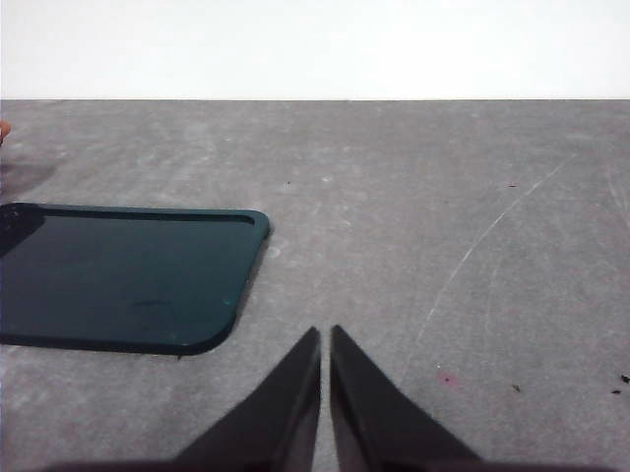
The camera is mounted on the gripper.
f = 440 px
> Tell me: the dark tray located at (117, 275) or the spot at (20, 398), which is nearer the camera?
Pretty sure it's the spot at (20, 398).
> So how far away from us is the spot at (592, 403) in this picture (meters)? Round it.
Looks like 0.24 meters.
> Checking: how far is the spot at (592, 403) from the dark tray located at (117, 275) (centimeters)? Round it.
roughly 32 centimeters
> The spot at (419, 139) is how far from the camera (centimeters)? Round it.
Estimated at 56 centimeters.
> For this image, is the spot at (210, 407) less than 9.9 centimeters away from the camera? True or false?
false
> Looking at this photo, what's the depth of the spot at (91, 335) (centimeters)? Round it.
About 28 centimeters.
